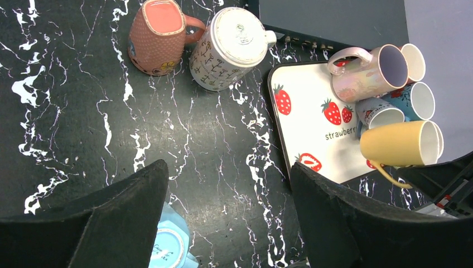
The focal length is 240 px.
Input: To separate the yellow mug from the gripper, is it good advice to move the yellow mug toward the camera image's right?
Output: yes
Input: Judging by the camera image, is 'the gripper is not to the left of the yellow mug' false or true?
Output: false
